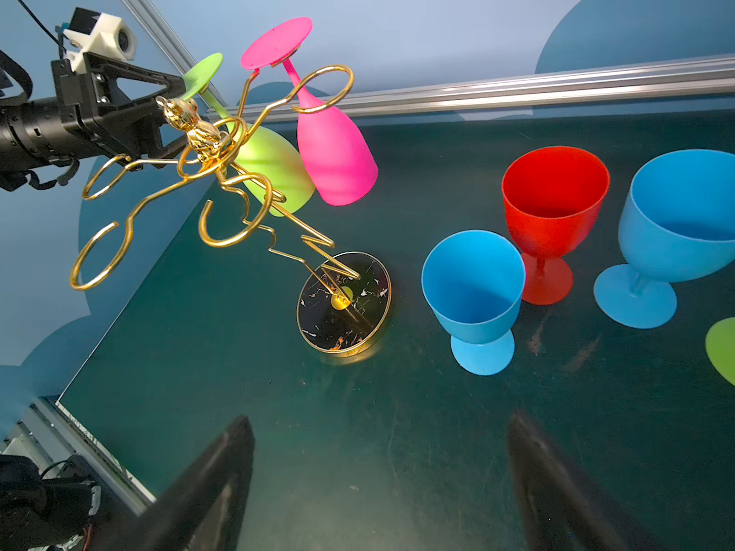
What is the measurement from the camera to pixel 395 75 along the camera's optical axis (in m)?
0.568

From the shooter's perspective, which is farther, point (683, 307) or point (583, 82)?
point (583, 82)

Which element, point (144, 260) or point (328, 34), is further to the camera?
point (144, 260)

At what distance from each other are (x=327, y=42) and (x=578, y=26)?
1.368 ft

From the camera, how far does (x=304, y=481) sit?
0.400 metres

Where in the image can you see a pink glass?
(335, 157)

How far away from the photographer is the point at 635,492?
288 mm

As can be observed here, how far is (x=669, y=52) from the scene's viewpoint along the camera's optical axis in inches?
15.38

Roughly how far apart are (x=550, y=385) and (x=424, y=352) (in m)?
0.144

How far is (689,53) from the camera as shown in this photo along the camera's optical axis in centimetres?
38.6

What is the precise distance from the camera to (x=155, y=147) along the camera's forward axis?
1.097 feet

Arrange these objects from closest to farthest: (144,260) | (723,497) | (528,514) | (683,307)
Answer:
(528,514), (723,497), (683,307), (144,260)

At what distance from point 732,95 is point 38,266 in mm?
1190

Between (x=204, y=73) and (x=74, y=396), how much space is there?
658 millimetres

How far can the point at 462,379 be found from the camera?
1.257 feet

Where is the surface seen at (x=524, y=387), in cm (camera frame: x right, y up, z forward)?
(17.8, -11.6, 35.6)

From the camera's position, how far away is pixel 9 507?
1.282ft

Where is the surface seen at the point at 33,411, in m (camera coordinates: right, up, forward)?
(-0.660, -0.250, 0.651)
